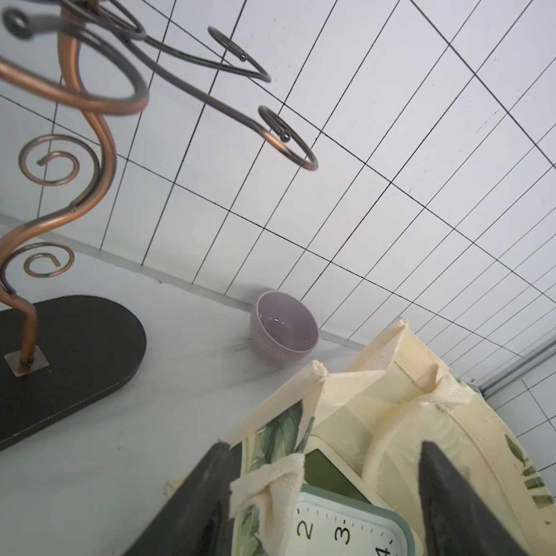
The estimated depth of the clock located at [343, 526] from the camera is 22.5 cm.
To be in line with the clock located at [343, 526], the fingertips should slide 1.9 cm to the right.
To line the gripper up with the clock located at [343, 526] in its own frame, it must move 16.2 cm down.
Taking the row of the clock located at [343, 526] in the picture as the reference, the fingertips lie above it.
